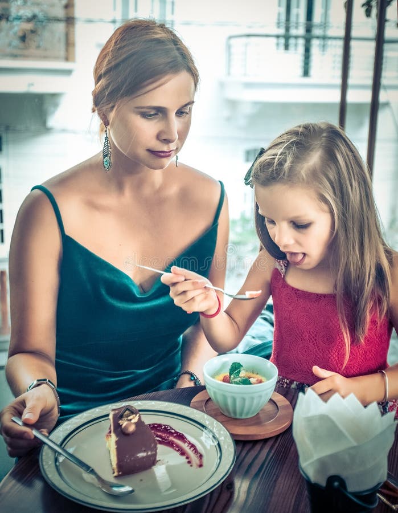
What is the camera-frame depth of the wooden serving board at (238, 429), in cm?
92.6
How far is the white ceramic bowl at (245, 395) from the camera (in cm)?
90.3
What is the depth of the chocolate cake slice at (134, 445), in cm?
80.2
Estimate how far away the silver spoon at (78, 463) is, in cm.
76.0
